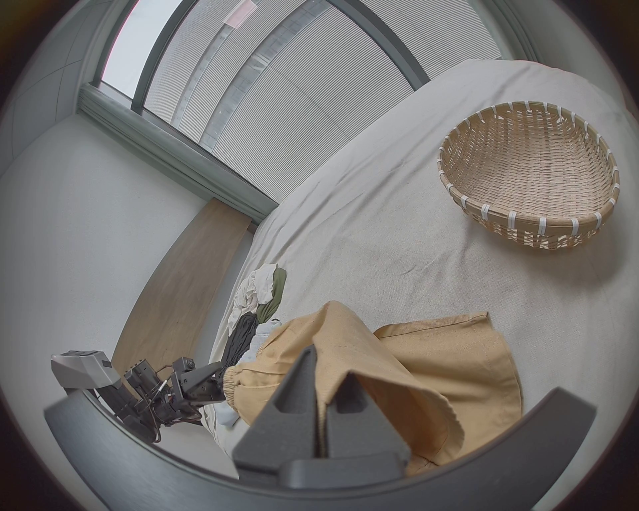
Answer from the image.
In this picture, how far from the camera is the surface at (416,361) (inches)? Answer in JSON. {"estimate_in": 6.7}
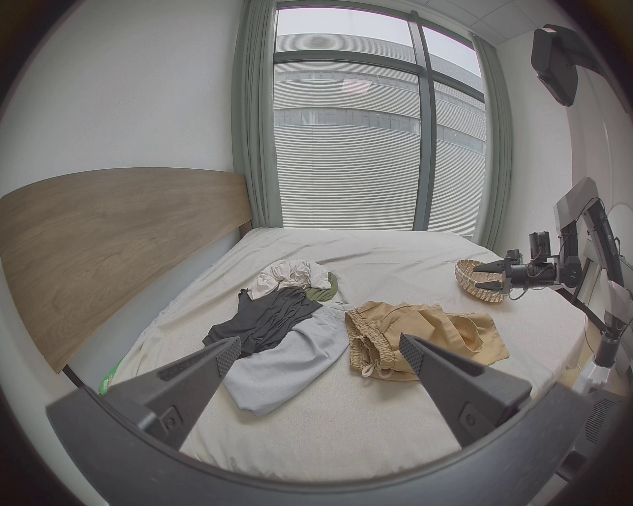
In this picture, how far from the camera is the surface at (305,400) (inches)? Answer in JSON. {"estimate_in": 10.6}
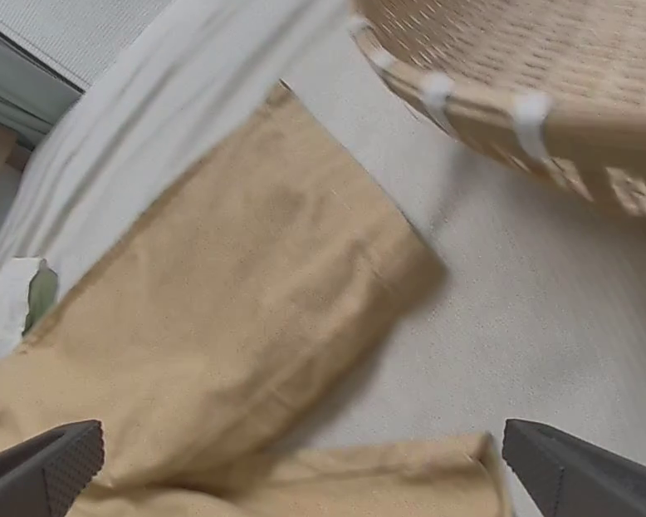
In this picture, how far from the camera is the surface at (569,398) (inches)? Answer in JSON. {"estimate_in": 5.0}
